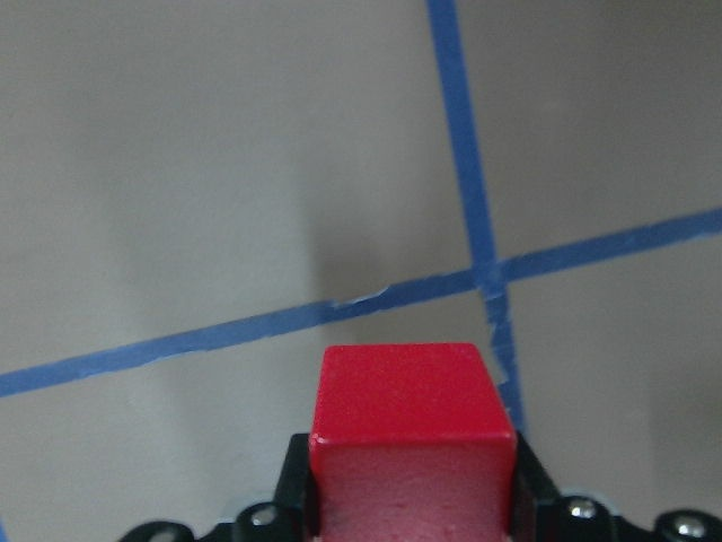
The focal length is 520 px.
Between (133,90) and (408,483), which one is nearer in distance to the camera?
(408,483)

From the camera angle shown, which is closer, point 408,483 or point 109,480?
point 408,483

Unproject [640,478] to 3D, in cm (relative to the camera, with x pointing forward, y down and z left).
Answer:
(24.8, 9.7, -13.1)

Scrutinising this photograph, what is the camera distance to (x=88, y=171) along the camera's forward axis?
219 millimetres

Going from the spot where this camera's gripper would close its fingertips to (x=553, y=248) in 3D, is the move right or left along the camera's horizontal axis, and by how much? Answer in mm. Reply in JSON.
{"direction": "right", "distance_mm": 70}

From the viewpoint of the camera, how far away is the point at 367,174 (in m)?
0.221

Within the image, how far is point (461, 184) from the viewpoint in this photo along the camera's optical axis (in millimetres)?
222

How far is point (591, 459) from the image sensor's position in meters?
0.246

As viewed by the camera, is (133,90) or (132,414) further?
(132,414)

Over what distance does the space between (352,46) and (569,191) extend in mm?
109

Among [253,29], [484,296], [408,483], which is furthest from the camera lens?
[484,296]

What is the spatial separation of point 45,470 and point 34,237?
0.109 m

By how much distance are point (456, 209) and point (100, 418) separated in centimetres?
18.5

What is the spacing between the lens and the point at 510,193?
22.3cm

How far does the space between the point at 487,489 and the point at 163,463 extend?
16.7 centimetres

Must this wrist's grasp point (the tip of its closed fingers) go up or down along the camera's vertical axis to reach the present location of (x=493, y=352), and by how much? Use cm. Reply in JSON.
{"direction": "up", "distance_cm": 2.2}

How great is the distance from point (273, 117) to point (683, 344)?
0.207m

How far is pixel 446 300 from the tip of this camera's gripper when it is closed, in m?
0.087

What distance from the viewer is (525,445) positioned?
0.144 meters

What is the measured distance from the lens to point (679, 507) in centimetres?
25.4

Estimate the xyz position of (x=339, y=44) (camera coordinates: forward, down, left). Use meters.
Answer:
(0.211, -0.092, 0.010)

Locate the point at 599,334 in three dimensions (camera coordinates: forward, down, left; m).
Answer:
(0.235, 0.028, -0.106)

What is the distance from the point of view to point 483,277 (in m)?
0.229

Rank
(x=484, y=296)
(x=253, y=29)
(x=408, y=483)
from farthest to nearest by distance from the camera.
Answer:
(x=484, y=296)
(x=253, y=29)
(x=408, y=483)

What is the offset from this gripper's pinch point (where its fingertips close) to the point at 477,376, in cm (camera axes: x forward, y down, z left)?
(0.3, -2.5, -2.3)

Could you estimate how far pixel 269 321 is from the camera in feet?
0.758

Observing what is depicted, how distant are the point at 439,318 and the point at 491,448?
0.325 feet
